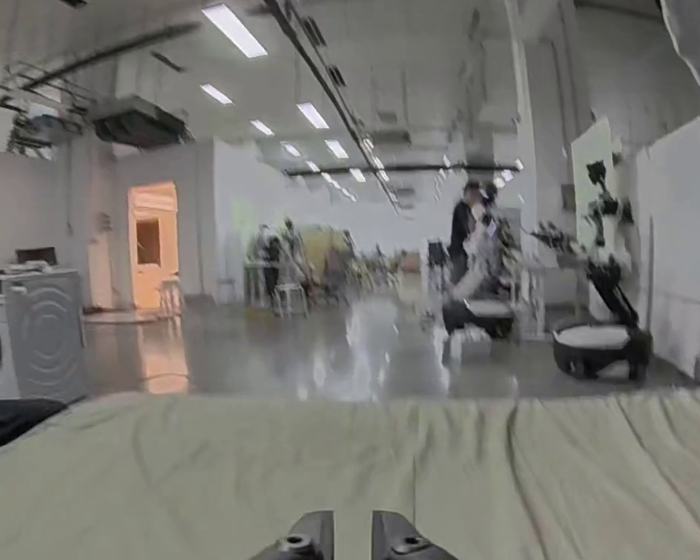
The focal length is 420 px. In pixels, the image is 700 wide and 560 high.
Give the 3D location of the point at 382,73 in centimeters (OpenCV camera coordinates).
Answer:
(60.0, -386.3, 731.6)

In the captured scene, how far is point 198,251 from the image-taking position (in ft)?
22.602

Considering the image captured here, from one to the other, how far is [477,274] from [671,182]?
203.7 centimetres

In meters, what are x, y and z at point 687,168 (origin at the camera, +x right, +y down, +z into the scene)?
(2.371, -0.876, 2.333)

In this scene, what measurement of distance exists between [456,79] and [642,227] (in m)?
5.158

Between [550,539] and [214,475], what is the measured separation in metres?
0.539

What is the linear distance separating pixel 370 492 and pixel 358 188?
282.31 inches

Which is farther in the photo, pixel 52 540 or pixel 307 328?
pixel 307 328

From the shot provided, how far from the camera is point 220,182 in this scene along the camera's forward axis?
6.805 meters

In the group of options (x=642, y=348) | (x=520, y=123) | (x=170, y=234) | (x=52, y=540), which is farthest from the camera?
(x=170, y=234)

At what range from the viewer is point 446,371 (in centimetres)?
312.0

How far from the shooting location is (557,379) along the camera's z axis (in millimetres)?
2703

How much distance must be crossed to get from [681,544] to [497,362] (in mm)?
3004

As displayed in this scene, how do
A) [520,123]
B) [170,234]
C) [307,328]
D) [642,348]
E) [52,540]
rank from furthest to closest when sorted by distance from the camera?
1. [170,234]
2. [520,123]
3. [307,328]
4. [642,348]
5. [52,540]

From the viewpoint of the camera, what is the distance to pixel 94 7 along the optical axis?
434.7cm

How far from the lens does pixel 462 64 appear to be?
6837 millimetres

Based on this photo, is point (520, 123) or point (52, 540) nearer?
point (52, 540)

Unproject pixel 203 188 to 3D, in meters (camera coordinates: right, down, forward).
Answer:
(-2.475, -1.593, 6.871)

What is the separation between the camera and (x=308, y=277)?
21.030 feet

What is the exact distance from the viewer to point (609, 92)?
615.7cm

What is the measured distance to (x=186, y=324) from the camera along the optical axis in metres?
5.536

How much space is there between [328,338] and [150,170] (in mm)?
4906
